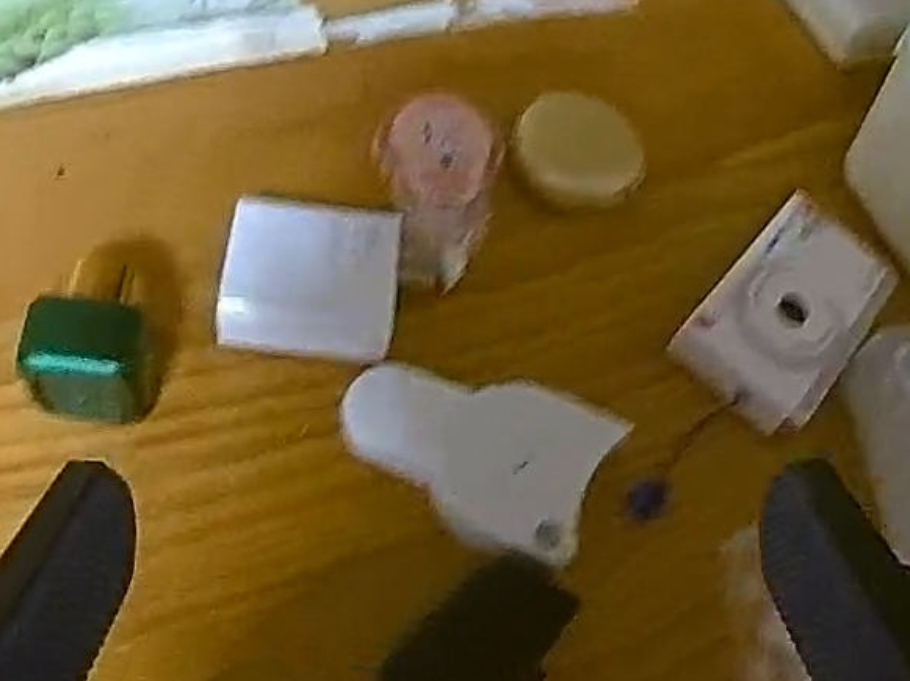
From this photo, how wide is the round compact at (x=578, y=151)? Roughly is fine.
Roughly 5 centimetres
Which object lies further away from the lens, the green cube or the round compact at (x=578, y=151)?
The round compact
How much is the distance from the green cube at (x=83, y=348) to the round compact at (x=578, y=151)? Roughly is fine.
Roughly 20 centimetres
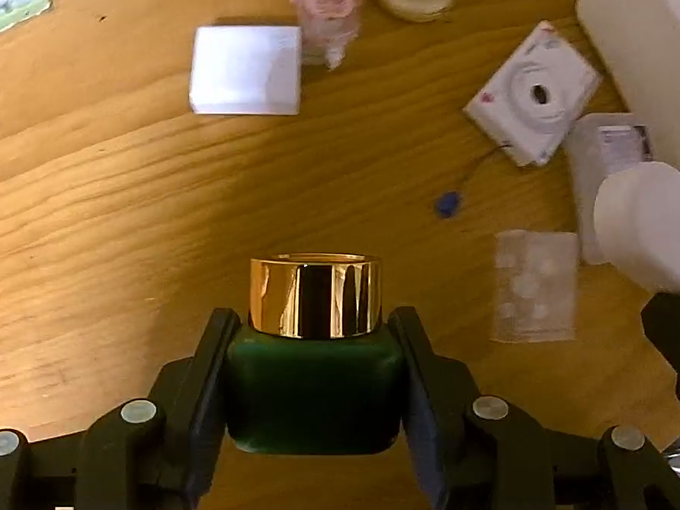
From this photo, how wide is the gold lid? Roughly is fine.
Roughly 2 centimetres
